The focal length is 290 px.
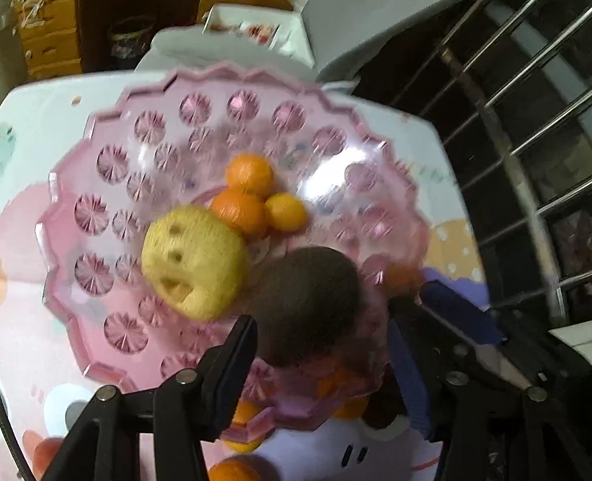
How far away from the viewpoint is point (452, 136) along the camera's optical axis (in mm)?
508

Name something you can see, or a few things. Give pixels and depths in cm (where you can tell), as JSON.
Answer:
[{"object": "yellow pear", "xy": [195, 260], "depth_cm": 14.7}, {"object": "pink glass fruit bowl", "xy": [102, 195]}, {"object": "red apple", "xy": [43, 456]}, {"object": "dark avocado", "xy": [309, 302], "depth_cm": 16.1}]

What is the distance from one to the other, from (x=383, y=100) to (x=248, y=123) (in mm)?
665

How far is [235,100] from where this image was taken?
23.0 centimetres

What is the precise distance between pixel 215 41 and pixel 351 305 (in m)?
0.35

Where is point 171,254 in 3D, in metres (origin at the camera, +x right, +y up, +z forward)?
(-0.067, -0.007, 0.144)

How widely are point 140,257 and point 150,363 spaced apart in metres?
0.08

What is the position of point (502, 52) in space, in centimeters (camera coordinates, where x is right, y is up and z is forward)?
(38.9, 37.5, 35.5)

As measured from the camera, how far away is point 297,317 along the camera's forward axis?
0.521 feet

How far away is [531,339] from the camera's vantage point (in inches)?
4.63

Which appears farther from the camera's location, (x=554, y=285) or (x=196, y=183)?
(x=554, y=285)

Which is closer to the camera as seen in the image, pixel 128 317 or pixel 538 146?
pixel 128 317

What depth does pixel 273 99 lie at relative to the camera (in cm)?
23.8

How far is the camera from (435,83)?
54.1 centimetres

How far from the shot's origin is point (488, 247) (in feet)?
1.39

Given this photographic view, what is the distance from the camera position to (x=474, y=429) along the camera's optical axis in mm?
48

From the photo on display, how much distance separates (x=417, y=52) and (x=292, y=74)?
49.1cm

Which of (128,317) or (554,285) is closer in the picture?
(128,317)
